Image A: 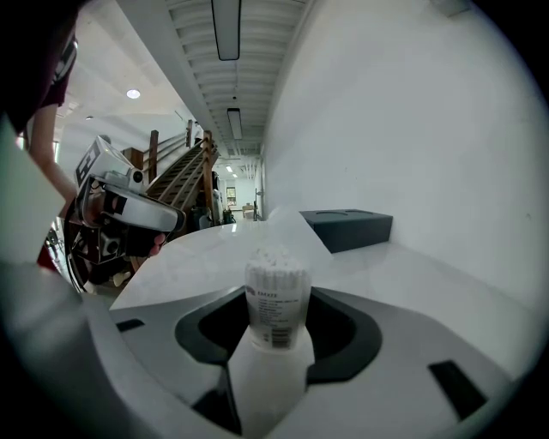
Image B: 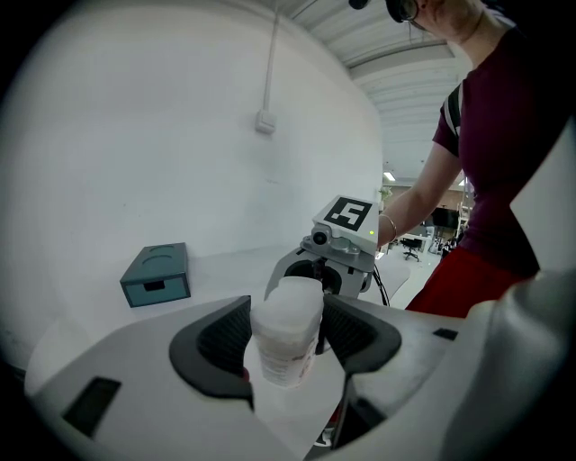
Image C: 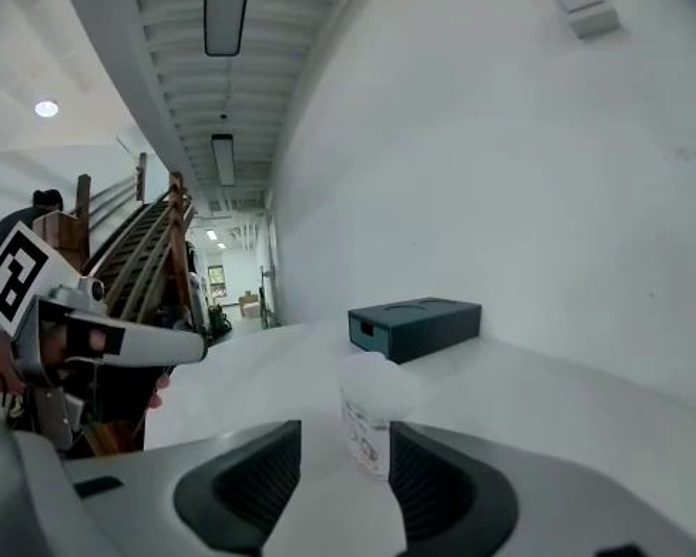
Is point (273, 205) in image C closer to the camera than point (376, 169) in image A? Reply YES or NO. NO
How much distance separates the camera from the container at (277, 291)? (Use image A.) 8 cm
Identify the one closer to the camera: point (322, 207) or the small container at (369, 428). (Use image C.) The small container at (369, 428)
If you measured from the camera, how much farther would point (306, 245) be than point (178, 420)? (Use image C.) 134 cm
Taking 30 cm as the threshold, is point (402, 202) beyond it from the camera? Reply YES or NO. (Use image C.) YES
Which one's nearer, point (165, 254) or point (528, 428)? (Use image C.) Point (528, 428)
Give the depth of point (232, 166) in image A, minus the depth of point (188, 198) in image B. 297 cm
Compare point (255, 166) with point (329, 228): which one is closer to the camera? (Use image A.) Point (329, 228)
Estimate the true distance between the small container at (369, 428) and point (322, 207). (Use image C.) 119 cm
